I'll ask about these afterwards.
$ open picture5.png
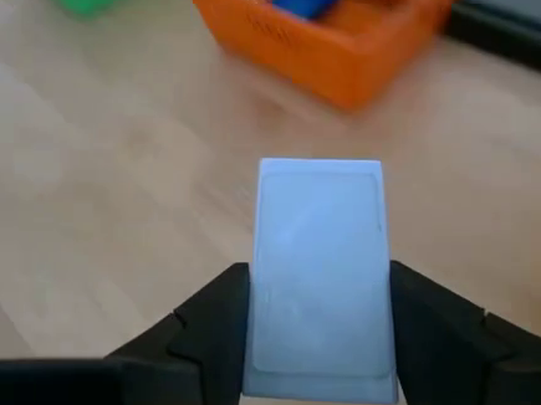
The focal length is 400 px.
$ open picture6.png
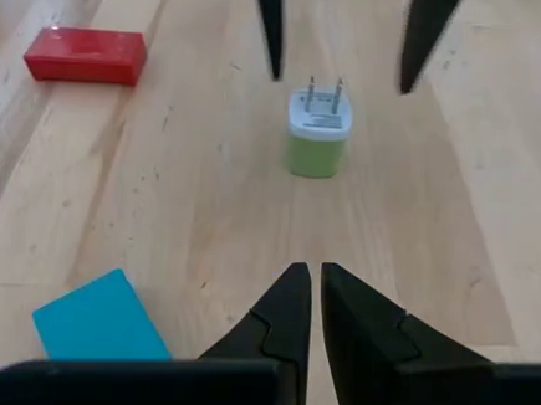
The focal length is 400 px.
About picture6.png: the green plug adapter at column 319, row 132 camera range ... 19.0 cm
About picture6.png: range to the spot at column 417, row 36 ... 17.0 cm
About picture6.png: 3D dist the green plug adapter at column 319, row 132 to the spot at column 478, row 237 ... 9.4 cm
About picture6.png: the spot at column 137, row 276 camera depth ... 17.6 cm
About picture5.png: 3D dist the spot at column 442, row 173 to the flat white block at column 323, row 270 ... 14.0 cm
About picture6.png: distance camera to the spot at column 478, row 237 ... 19.6 cm
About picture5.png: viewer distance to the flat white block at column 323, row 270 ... 9.7 cm
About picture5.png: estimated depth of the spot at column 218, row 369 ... 7.1 cm
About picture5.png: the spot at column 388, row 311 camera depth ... 9.4 cm
